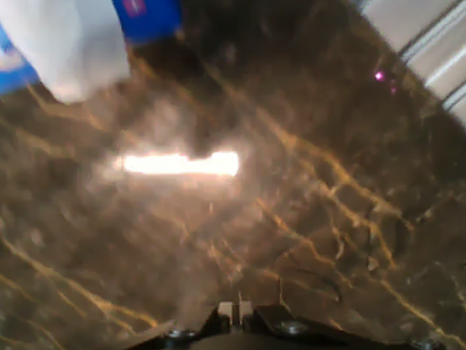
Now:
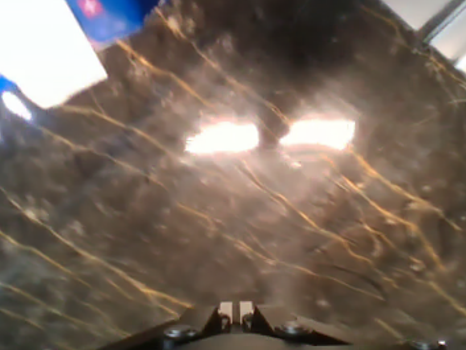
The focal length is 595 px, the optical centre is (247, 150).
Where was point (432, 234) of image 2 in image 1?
[389, 235]
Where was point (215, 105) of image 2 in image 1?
[210, 112]
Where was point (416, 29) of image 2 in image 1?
[397, 50]
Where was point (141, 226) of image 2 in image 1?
[112, 236]
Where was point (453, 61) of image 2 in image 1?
[423, 79]
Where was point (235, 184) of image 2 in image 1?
[216, 189]
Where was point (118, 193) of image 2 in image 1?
[91, 200]
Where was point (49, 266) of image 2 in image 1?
out of view
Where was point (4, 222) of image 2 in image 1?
out of view
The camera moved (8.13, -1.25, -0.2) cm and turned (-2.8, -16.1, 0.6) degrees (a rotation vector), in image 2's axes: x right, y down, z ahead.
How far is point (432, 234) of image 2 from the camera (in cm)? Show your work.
Same point in image 1: (389, 235)
Lens distortion: small
Corrected for the turn = (389, 235) rotated by (2.8, 16.1, -0.6) degrees = (583, 211)
Shift in x = 583 - 432 = 151 px
Pixels from centre = 583 - 247 = 336 px
Depth = (focal length * move right - pixels from centre * move ahead) / shift = (595 * 8.13 - 336 * (-0.2)) / 151 = (4837.35 - (-67.2)) / 151 = 4904.55 / 151 = 32.5 cm
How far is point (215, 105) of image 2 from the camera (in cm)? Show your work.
Same point in image 1: (210, 112)
Lens distortion: small
Corrected for the turn = (210, 112) rotated by (2.8, 16.1, -0.6) degrees = (379, 81)
Shift in x = 379 - 215 = 164 px
Pixels from centre = 379 - 247 = 132 px
Depth = (focal length * move right - pixels from centre * move ahead) / shift = (595 * 8.13 - 132 * (-0.2)) / 164 = (4837.35 - (-26.4)) / 164 = 4863.75 / 164 = 29.7 cm
